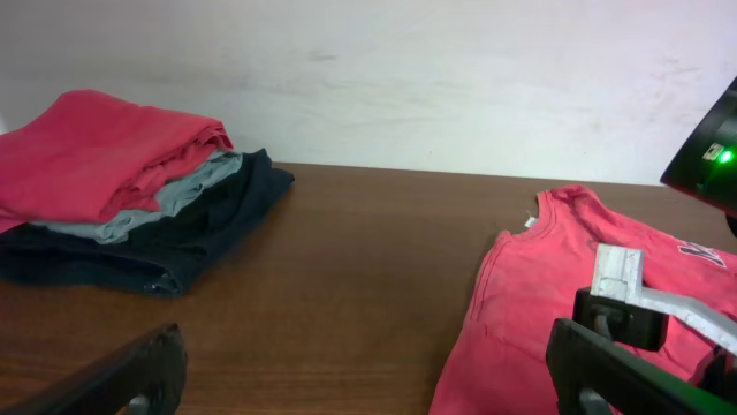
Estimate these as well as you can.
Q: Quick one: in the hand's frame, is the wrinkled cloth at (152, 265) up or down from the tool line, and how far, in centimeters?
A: 12 centimeters down
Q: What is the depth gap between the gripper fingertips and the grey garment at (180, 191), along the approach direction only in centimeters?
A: about 30 centimeters
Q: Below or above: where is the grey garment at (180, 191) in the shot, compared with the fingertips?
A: above
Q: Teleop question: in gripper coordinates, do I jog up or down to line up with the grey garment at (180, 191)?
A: down
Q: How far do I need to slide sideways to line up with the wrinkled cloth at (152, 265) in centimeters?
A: 20 centimeters to the left
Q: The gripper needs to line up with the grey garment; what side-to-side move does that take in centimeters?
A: 20 centimeters to the left
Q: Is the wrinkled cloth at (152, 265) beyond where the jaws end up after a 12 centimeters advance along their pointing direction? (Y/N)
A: Y
